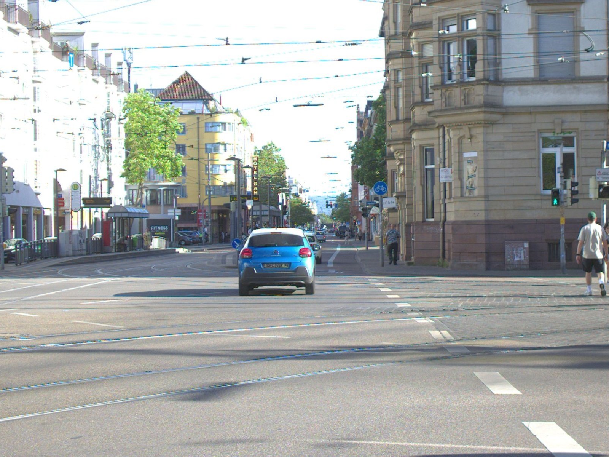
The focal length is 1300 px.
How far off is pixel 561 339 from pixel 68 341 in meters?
6.77

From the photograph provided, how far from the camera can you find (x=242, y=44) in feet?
82.7

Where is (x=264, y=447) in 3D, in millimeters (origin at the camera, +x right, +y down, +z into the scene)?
(-281, 1518, 9113)

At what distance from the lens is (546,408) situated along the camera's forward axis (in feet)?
36.2

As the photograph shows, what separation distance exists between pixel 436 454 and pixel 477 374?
4.39 meters

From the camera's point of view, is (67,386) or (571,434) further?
(67,386)

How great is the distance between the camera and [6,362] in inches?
593

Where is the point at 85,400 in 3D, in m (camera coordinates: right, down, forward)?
(-1.94, 1.51, 11.56)

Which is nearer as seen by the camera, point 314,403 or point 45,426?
point 45,426

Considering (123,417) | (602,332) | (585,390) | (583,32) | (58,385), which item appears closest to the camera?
(123,417)

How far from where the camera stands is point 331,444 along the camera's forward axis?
30.5 ft

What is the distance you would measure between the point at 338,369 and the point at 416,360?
50.9 inches

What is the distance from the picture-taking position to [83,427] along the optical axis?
9886 millimetres

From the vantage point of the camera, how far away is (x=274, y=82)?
3398 cm

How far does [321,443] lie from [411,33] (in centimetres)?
5183

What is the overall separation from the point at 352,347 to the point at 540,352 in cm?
242

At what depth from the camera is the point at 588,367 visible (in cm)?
1387

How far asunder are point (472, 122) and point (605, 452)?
3594cm

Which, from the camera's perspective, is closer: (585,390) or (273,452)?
(273,452)

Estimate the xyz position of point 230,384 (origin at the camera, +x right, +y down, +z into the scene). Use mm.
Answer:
(-715, 1502, 12656)

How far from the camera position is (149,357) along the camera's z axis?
1543cm

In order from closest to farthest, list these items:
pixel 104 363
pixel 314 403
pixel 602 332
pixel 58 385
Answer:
pixel 314 403 < pixel 58 385 < pixel 104 363 < pixel 602 332

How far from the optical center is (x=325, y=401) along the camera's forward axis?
11.4 meters
